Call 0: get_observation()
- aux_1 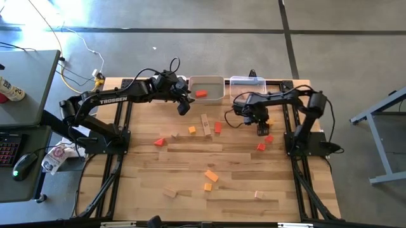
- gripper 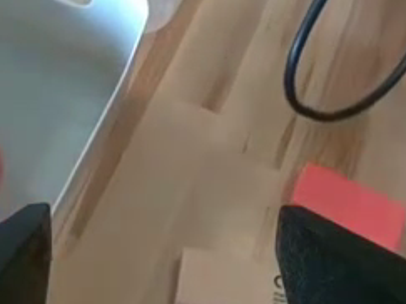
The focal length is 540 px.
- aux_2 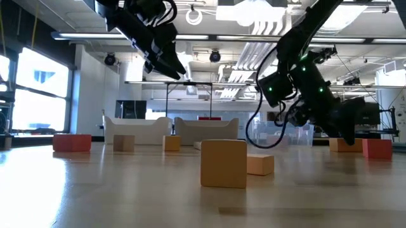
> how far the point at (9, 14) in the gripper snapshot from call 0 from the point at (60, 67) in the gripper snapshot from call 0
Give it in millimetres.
47
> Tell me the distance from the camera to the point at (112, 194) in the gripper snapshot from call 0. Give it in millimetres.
306
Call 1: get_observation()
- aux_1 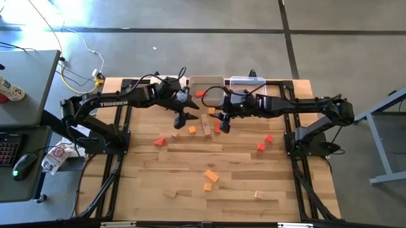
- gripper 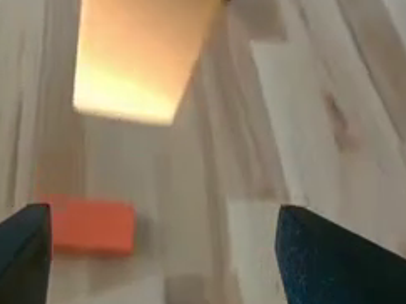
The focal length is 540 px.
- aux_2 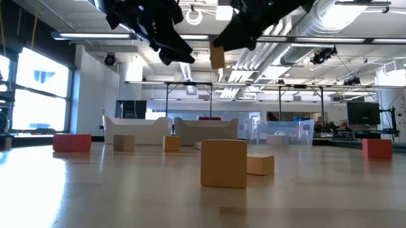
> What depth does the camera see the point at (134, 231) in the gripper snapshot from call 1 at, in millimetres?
322
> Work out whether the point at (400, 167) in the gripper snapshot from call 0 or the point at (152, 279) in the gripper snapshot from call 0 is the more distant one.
point at (400, 167) in the gripper snapshot from call 0
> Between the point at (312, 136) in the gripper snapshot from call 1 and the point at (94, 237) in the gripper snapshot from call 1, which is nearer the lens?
point at (94, 237) in the gripper snapshot from call 1
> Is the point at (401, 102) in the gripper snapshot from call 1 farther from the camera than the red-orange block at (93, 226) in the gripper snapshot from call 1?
Yes.
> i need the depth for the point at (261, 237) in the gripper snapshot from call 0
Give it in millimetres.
309
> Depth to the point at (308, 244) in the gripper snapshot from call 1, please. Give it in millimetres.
96
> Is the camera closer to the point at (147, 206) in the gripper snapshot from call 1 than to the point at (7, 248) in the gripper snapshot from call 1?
No.
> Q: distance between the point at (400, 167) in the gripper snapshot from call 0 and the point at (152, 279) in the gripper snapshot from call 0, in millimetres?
168
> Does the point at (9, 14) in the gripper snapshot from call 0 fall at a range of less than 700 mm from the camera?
Yes.
